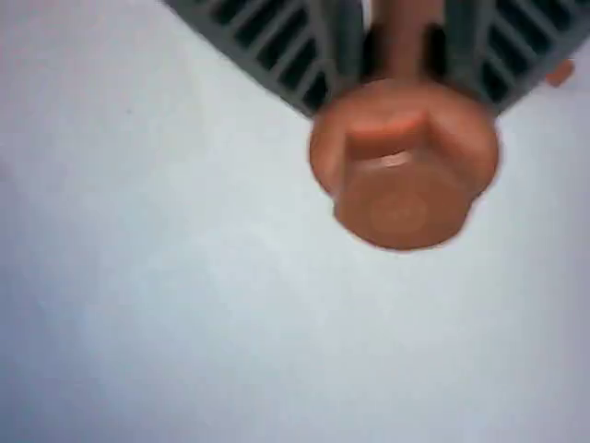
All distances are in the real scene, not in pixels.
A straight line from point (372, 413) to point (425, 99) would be 0.24 m long.
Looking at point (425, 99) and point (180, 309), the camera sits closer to point (425, 99).
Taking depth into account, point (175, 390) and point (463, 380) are 0.18 m apart.
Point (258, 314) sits 0.25 m from the camera.
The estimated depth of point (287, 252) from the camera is 0.24 m.
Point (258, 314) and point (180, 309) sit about 0.05 m from each other.
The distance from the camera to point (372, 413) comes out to 0.26 m.
